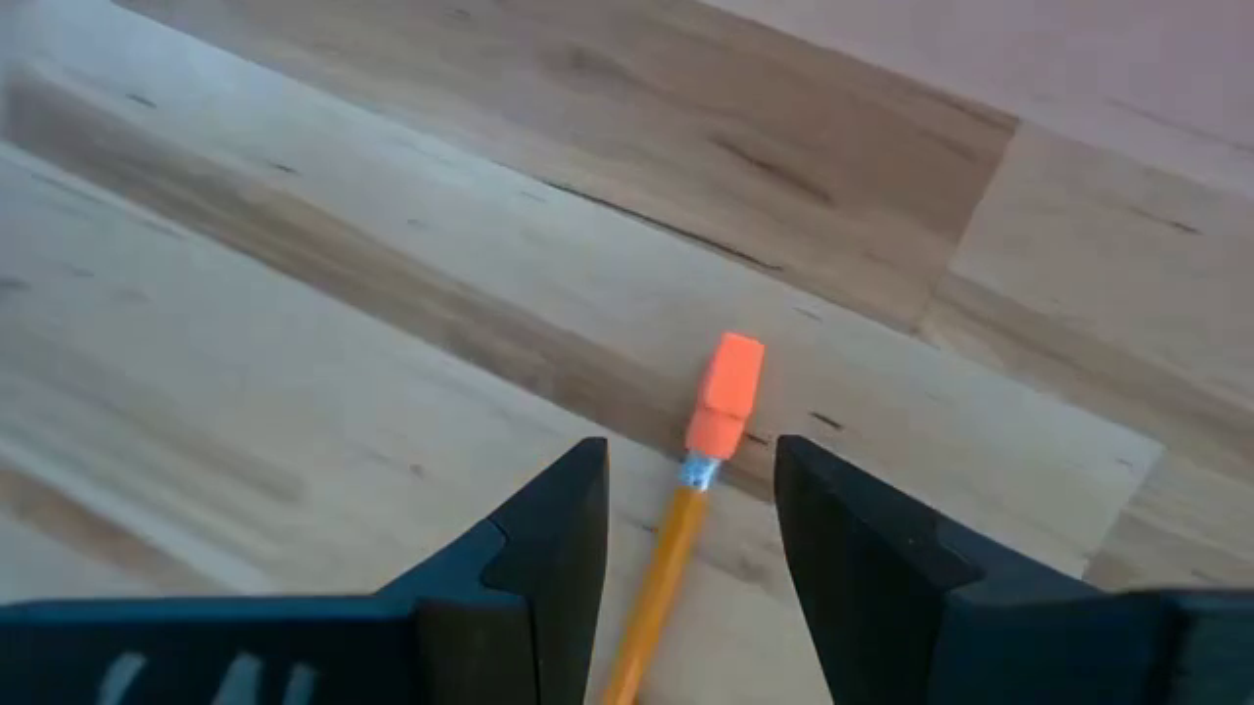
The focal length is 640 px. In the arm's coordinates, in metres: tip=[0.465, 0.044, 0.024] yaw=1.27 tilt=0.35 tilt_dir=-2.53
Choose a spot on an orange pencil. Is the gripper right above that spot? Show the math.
Orange pencil: pixel (729, 388)
Going straight down, the gripper lands at: (719, 435)
Offset right in the image ≈ 0.001 m
Offset up in the image ≈ 0.009 m
Image right, in the arm's axes = (cos(yaw), sin(yaw)) = (cos(1.27), sin(1.27)) = (0.296, 0.955)
Image up, in the arm's axes = (-sin(yaw), cos(yaw)) = (-0.955, 0.296)
Move = offset right × image right + offset up × image up = 0.001 × (0.296, 0.955) + 0.009 × (-0.955, 0.296) = (-0.008, 0.004) m
Target = tip + move = (0.465, 0.044) + (-0.008, 0.004) = (0.457, 0.048) m
Length of the move = √((-0.008)² + 0.004²) = 0.009 m
Lined up (within 0.02 m)? 0.009 < 0.02, so yes
